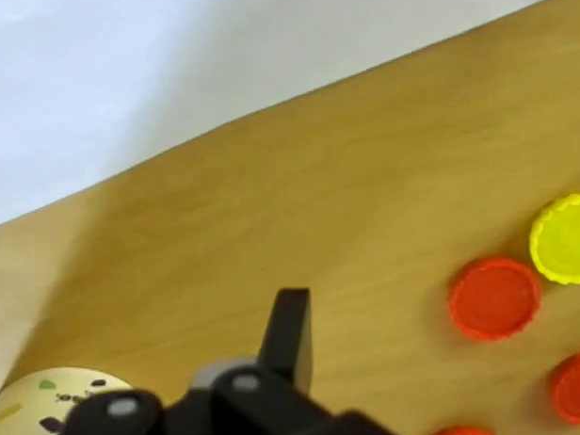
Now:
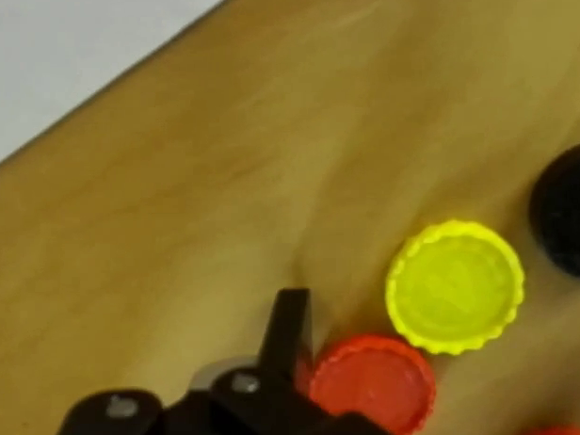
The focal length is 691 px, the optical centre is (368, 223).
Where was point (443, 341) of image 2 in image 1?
[557, 273]
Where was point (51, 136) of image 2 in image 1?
[361, 77]
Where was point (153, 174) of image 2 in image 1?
[413, 117]
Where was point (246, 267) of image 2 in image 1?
[446, 193]
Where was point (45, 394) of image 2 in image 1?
[284, 249]
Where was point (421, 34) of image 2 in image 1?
out of view
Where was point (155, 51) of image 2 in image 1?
[447, 38]
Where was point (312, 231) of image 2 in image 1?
[497, 179]
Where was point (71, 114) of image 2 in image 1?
[379, 66]
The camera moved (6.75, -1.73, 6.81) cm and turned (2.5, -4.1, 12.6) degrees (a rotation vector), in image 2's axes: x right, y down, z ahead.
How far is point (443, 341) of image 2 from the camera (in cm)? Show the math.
In image 1: (557, 273)
Lens distortion: small
Without the rotation = (557, 273) rotated by (-2.5, 4.1, -12.6) degrees = (621, 256)
Parallax in x = 621 − 443 = 178 px
Pixels from centre = 621 − 368 = 253 px
Depth = (focal length × move right − pixels from centre × move ahead) / parallax = (691 × 6.75 − 253 × 6.81) / 178 = (4664.25 − 1722.93) / 178 = 2941.32 / 178 = 16.5 cm
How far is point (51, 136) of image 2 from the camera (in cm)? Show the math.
In image 1: (361, 77)
Lens distortion: small
Without the rotation = (361, 77) rotated by (-2.5, 4.1, -12.6) degrees = (382, 108)
Parallax in x = 382 − 51 = 331 px
Pixels from centre = 382 − 368 = 14 px
Depth = (focal length × move right − pixels from centre × move ahead) / parallax = (691 × 6.75 − 14 × 6.81) / 331 = (4664.25 − 95.34) / 331 = 4568.91 / 331 = 13.8 cm
